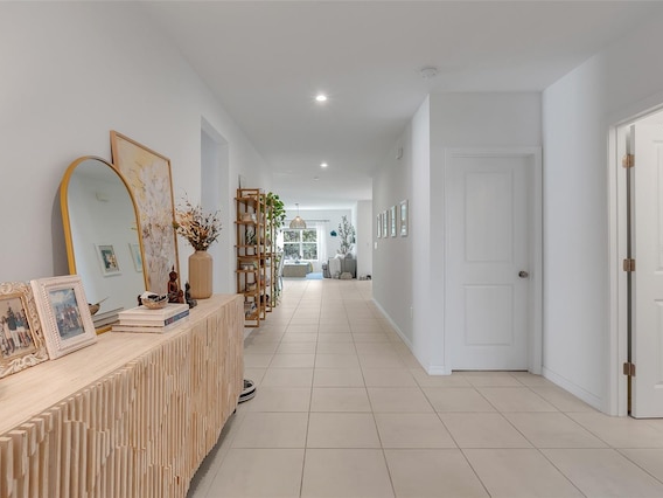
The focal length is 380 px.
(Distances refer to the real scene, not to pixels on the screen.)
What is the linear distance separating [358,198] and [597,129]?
9509 millimetres

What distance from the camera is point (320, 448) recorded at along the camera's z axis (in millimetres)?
2367

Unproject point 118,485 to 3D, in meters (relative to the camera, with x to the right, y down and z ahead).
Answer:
(-0.65, 0.72, 1.15)

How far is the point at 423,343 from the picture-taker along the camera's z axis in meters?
3.93

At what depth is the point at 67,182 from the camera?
157 centimetres

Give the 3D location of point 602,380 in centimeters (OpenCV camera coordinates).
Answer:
(209, 101, 292)

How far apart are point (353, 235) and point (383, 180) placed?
8.31 meters

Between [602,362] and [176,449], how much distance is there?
120 inches

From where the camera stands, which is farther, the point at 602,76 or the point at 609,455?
the point at 602,76

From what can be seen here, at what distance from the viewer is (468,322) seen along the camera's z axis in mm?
3849

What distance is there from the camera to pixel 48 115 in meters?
1.52

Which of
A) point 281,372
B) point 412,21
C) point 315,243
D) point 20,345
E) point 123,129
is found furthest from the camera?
point 315,243

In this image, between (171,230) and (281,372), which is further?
(281,372)

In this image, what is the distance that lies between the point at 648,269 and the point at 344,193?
890 centimetres

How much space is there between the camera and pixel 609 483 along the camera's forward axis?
2035 mm

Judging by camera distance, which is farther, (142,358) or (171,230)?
(171,230)

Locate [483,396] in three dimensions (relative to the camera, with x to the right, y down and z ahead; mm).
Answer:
(1293, 1254, 3213)

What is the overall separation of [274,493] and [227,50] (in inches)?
117

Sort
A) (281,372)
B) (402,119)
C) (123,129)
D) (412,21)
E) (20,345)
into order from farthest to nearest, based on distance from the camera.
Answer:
(402,119) > (281,372) > (412,21) > (123,129) > (20,345)

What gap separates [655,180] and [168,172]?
11.6 ft

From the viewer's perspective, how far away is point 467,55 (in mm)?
3013

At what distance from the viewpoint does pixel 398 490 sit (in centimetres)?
197

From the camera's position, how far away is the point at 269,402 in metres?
3.05
